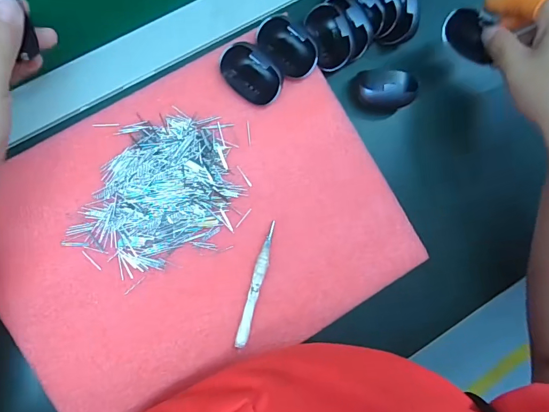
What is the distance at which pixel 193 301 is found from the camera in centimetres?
33.5

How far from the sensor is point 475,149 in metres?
0.428

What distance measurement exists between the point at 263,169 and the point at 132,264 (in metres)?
0.141

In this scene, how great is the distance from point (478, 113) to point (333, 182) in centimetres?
17.4

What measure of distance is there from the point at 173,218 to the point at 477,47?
0.311 metres

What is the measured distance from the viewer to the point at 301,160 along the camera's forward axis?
371 millimetres

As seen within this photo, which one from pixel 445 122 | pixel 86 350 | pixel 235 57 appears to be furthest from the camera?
pixel 445 122

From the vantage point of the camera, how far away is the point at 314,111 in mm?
377

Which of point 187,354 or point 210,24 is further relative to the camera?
point 210,24

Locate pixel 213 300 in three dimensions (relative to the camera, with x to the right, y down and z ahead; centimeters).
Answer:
(-5.4, 8.3, 34.0)

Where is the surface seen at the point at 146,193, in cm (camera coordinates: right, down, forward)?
(-11.0, -1.0, 33.0)

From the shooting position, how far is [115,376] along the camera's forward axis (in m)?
0.311

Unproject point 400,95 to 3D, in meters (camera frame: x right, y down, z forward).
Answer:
(0.113, -0.100, 0.386)

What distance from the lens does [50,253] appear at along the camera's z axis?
31.1 cm

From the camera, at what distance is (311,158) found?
37.4 centimetres

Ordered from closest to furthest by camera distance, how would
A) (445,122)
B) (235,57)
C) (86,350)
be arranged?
(86,350), (235,57), (445,122)

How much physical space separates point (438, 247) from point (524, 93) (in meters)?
0.145

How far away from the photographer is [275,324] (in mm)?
351

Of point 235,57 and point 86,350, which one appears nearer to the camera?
point 86,350

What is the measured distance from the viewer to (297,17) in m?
0.392

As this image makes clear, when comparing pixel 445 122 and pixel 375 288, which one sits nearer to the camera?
pixel 375 288

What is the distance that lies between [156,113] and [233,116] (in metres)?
0.067

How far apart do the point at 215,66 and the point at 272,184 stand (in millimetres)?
115
